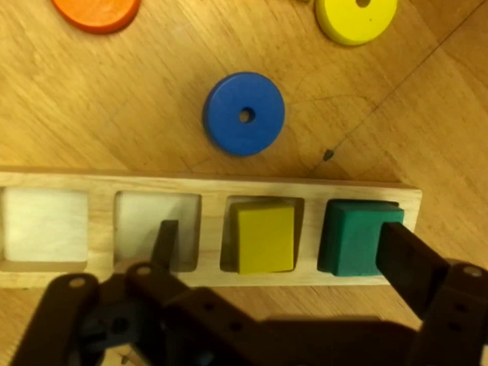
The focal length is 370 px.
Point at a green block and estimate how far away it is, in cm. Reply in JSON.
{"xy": [359, 239], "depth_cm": 17.4}
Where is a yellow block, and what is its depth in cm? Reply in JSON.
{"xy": [266, 239], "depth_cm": 16.9}
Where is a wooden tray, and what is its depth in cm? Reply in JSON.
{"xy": [209, 185], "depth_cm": 17.0}
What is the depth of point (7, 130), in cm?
16.4
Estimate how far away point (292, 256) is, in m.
0.173
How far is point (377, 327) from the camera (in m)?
0.093
